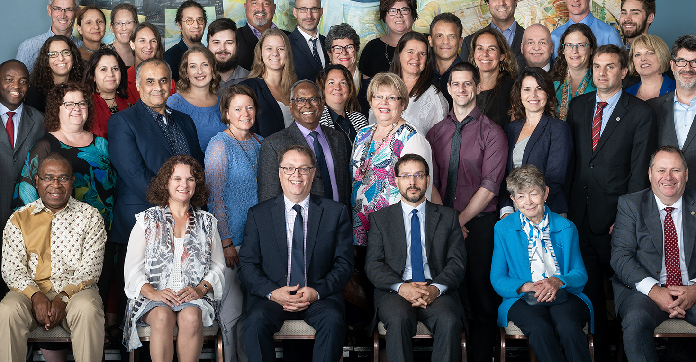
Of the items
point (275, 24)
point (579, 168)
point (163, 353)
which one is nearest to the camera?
point (163, 353)

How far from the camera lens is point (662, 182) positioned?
3876 millimetres

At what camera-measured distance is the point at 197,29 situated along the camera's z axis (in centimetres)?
497

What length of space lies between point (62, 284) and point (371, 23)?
3095 mm

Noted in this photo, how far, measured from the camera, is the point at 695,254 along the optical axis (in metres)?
3.91

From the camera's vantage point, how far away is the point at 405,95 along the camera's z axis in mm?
4121

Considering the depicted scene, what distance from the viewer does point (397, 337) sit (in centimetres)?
360

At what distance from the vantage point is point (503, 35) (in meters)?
5.29

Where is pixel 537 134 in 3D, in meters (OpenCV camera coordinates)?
(1.06, -0.26, 4.13)

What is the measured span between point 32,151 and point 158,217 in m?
0.85

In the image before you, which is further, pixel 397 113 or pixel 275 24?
pixel 275 24

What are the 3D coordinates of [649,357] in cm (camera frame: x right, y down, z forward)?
(150, 88, 368)

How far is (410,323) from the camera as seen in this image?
363 cm

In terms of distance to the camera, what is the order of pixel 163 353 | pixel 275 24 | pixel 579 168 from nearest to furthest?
pixel 163 353
pixel 579 168
pixel 275 24

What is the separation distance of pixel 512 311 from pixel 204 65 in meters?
2.26

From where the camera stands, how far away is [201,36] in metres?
5.00

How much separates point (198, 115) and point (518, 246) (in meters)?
2.01

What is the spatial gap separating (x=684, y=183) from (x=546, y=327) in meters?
1.11

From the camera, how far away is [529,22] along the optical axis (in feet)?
18.8

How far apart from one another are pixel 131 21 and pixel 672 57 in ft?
11.3

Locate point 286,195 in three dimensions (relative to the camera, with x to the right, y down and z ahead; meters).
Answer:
(-0.33, 0.08, 3.85)

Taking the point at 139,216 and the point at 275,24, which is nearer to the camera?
the point at 139,216

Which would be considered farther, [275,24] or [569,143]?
[275,24]
